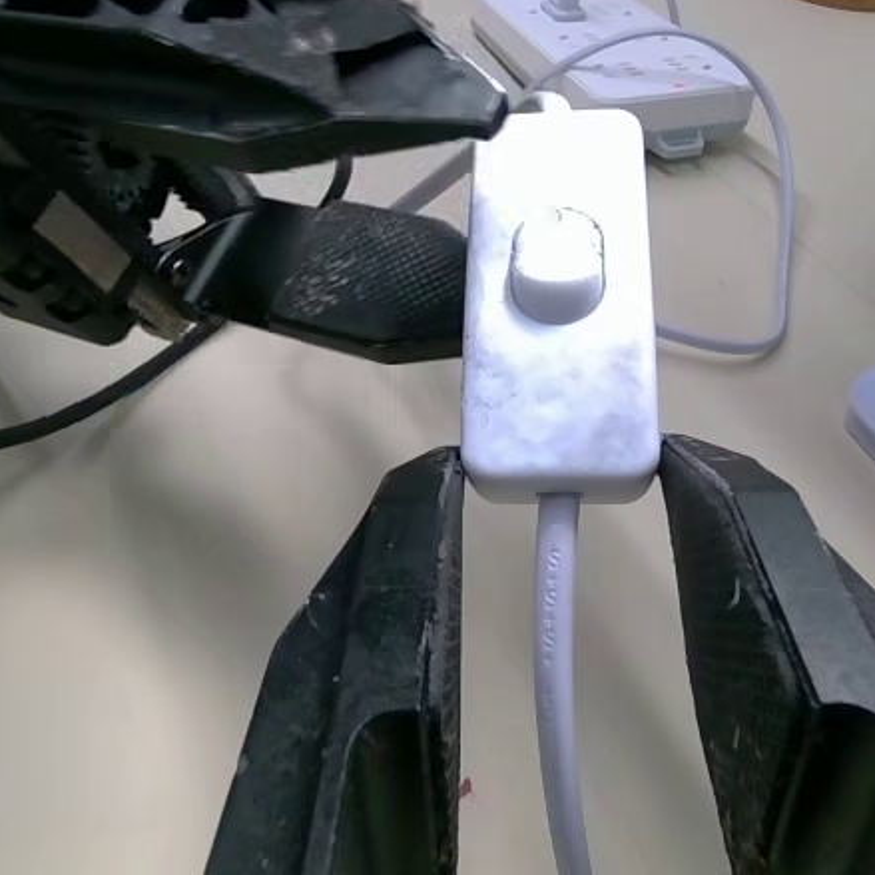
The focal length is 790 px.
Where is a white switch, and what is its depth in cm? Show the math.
Location: (557, 327)
Edge pixels: (465, 306), (652, 306)
Span in the image = 652 - 465 = 187 px
True span ≈ 2.5 cm
Depth = focal length × true span / span in the image = 790 × 2.5 / 187 = 10.6 cm
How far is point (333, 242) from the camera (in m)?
0.161
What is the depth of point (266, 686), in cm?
6.4
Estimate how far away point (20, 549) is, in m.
0.204
